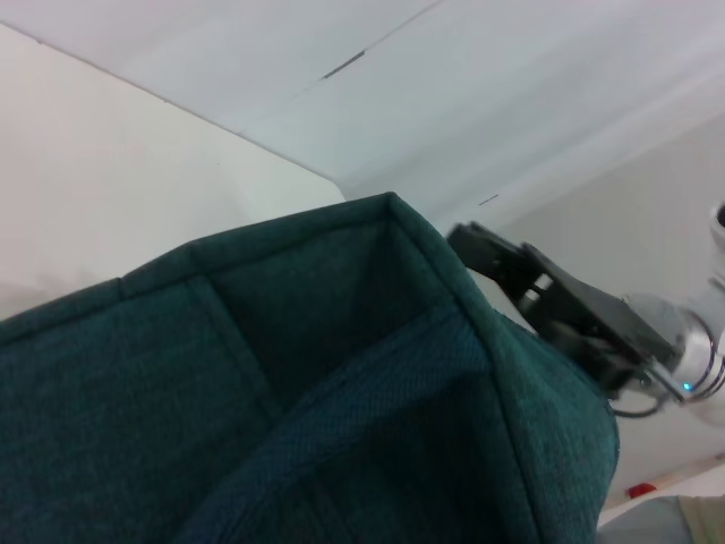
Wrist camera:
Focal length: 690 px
Of the spot at pixel column 74, row 127 and the spot at pixel column 497, row 224, the one sitting further away is the spot at pixel column 497, row 224.
The distance between the camera and the spot at pixel column 384, row 181 comes out to ninety-three centimetres.
The spot at pixel column 19, row 68 is at a depth of thirty-nine centimetres.
Looking at the spot at pixel column 275, row 190 and the spot at pixel column 383, row 185, the one further back is the spot at pixel column 383, row 185.
The scene depth at the spot at pixel column 359, row 25 is fifty-five centimetres.
